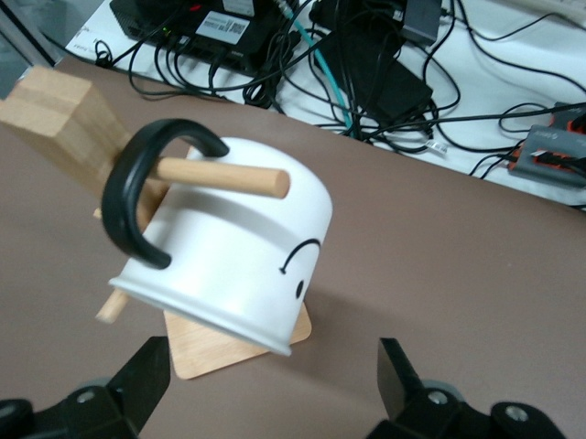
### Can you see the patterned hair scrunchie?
No.

### How far from the camera would you say the peg at pixel (219, 176) is? It may not be in the frame, in which case answer "n/a".
Around 12.0 cm.

